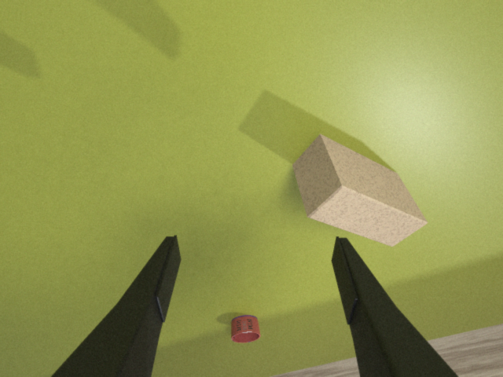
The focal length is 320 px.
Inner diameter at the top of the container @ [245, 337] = 0.029 m
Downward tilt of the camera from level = 44°
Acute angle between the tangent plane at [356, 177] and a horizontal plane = 90°
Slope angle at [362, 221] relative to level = 0°
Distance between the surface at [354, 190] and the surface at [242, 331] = 0.234 m
